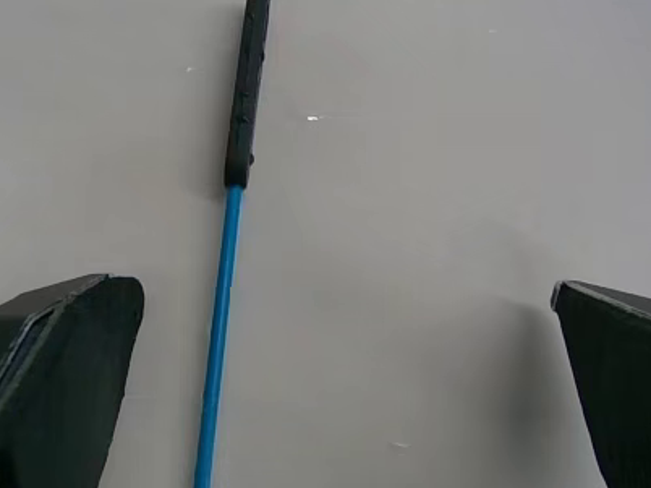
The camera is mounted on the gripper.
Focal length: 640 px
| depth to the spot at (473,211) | 11.8 centimetres. |
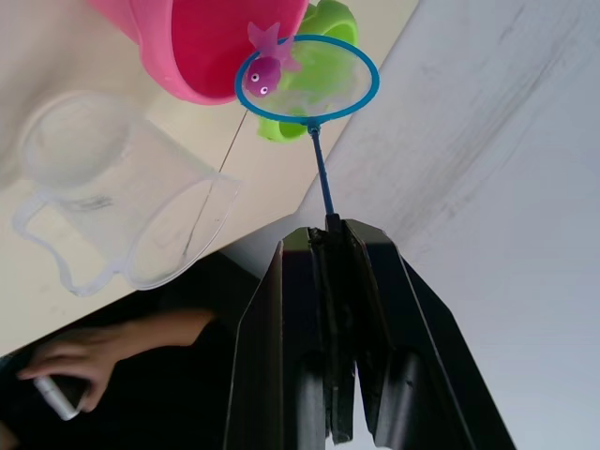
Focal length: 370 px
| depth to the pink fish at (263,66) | 18.6 centimetres. |
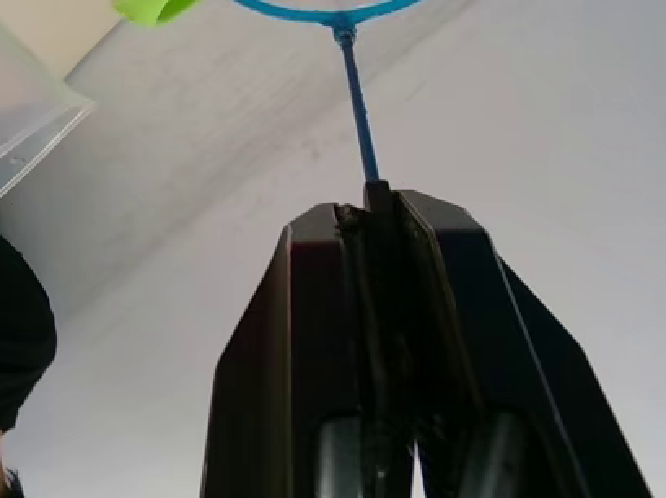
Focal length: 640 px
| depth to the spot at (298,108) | 68.2 centimetres. |
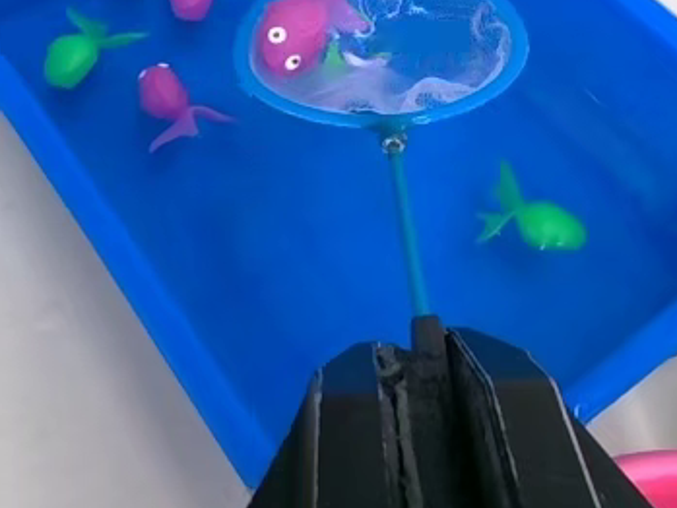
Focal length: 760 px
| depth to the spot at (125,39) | 31.9 centimetres. |
